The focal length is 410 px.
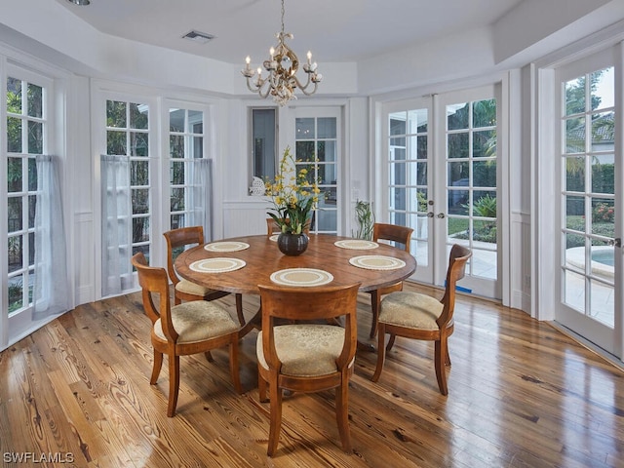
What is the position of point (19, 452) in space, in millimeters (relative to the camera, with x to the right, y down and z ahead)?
(-1372, 1025, 1909)

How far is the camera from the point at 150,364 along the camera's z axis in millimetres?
2848

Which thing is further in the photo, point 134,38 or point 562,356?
point 134,38

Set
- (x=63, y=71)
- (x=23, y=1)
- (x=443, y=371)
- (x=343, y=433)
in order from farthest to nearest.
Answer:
(x=63, y=71) → (x=23, y=1) → (x=443, y=371) → (x=343, y=433)

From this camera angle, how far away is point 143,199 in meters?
4.70

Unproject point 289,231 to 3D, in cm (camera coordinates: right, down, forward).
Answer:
(-16, -2, 278)

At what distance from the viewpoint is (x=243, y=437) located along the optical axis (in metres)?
2.03

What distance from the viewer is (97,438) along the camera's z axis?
2.02 m

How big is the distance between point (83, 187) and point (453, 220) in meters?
3.98

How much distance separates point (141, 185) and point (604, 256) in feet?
14.7

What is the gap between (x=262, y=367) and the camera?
1938mm

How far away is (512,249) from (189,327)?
126 inches

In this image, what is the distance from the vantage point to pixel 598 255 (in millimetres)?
3094

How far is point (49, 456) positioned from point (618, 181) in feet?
12.3

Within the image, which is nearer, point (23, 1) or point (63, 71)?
point (23, 1)

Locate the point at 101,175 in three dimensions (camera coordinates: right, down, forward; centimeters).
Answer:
(-220, -62, 428)

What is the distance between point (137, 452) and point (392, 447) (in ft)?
3.94

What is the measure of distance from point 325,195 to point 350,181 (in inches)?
15.2

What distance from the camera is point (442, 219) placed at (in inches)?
185

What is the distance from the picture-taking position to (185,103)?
197 inches

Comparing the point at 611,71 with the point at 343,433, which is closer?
the point at 343,433

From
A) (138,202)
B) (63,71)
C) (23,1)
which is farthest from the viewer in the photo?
(138,202)

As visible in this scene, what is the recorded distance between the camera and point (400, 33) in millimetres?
4031
